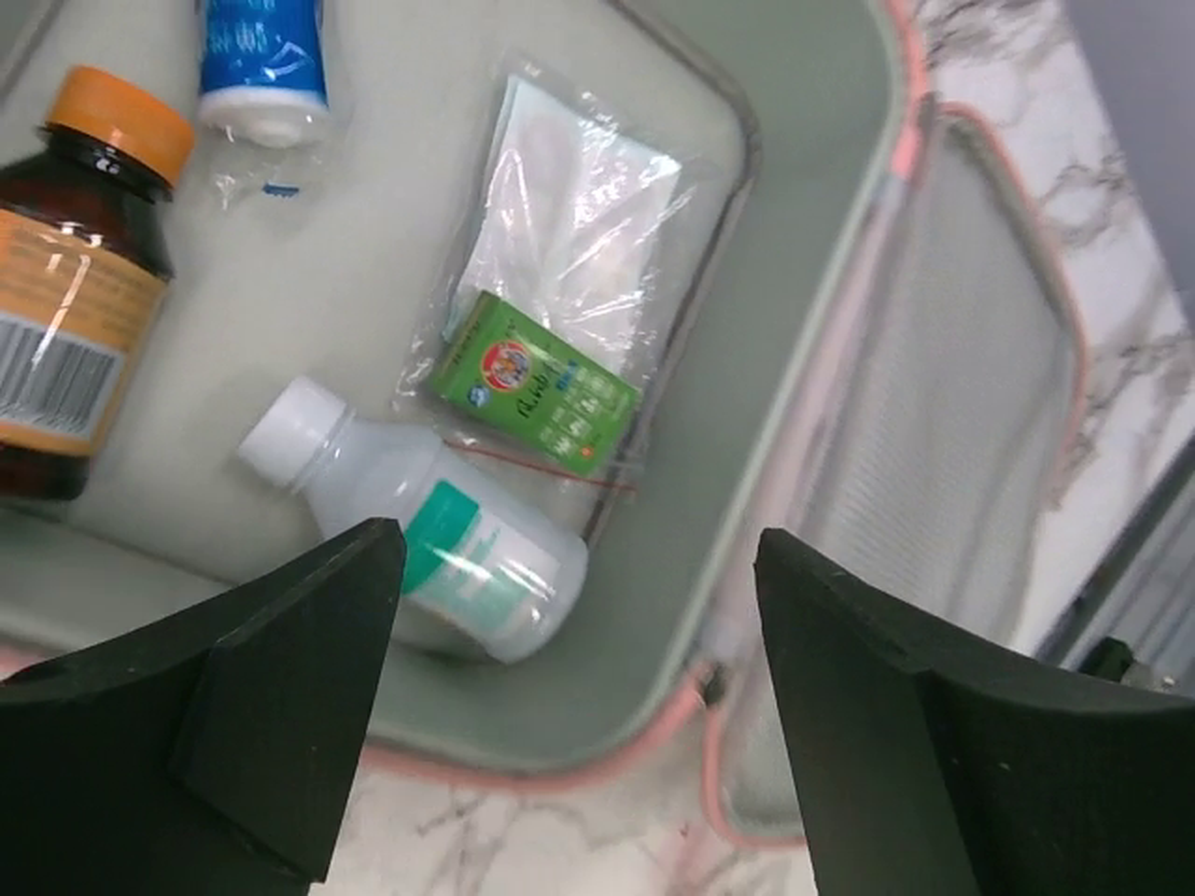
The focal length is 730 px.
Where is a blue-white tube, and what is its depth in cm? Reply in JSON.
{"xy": [262, 66], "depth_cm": 18.2}
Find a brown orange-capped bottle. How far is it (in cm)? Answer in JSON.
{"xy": [75, 299], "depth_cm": 16.1}
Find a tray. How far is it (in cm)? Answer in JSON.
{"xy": [747, 374], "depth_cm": 22.8}
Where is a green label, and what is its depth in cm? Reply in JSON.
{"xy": [538, 383], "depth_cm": 22.5}
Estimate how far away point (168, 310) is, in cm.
20.5
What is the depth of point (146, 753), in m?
0.068
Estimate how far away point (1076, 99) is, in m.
0.376
